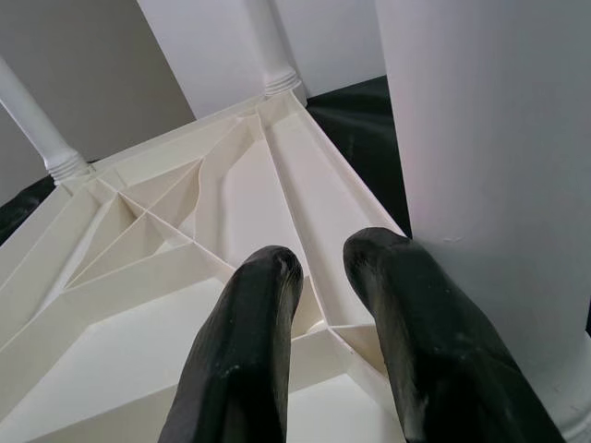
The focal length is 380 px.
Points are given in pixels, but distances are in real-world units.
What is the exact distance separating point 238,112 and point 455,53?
0.442 m

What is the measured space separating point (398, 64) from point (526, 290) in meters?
0.054

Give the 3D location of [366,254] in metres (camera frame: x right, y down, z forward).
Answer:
(0.016, 0.009, 0.087)

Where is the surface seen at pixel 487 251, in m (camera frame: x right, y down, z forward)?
(0.039, 0.007, 0.077)

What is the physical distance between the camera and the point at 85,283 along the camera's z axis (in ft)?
0.671

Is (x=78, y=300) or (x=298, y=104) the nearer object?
(x=78, y=300)

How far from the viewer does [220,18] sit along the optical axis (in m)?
0.472

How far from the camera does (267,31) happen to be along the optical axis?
0.465 m

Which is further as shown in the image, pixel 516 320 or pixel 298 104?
pixel 298 104

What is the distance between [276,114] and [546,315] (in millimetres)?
425

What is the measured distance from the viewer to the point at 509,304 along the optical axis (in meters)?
0.082

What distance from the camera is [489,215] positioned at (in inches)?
2.86

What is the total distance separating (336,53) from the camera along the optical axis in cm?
45.7

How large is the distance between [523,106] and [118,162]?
44.7cm

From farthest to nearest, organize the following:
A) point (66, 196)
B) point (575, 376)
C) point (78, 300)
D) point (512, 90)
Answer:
point (66, 196), point (78, 300), point (575, 376), point (512, 90)

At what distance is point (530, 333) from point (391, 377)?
36 mm

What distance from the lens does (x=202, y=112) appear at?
0.547 m

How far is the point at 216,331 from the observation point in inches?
2.58

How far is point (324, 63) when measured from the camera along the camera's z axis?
1.530 ft

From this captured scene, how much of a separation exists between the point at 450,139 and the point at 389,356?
44 mm

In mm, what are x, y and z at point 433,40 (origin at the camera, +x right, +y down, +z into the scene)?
(24, -30, 64)

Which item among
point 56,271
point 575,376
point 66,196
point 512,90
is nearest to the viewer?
point 512,90

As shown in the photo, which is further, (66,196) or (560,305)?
(66,196)
